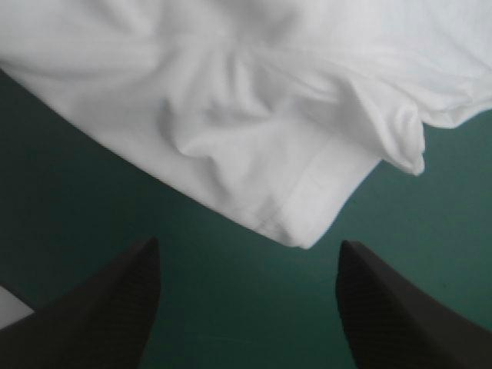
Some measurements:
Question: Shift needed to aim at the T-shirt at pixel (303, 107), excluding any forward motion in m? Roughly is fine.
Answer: right by 0.03 and up by 0.03

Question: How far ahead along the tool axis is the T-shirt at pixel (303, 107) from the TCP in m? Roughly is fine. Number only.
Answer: 0.09

